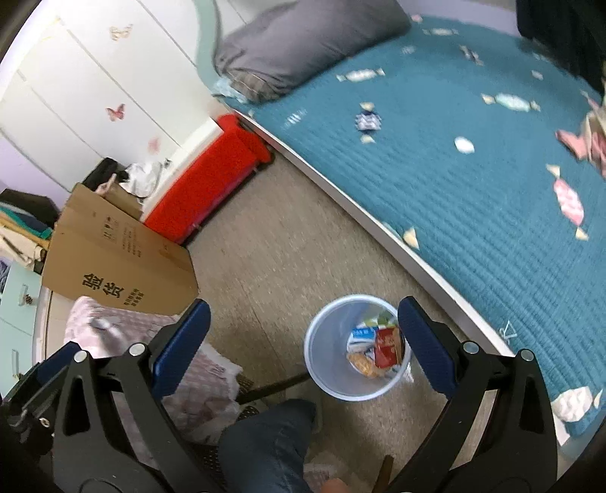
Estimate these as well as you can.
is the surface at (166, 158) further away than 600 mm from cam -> yep
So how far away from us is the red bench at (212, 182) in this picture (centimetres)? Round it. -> 118 cm
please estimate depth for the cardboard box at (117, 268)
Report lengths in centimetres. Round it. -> 78 cm
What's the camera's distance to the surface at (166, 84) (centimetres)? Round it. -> 96 cm
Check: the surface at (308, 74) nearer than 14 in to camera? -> nope
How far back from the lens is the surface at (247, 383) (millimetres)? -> 420 mm
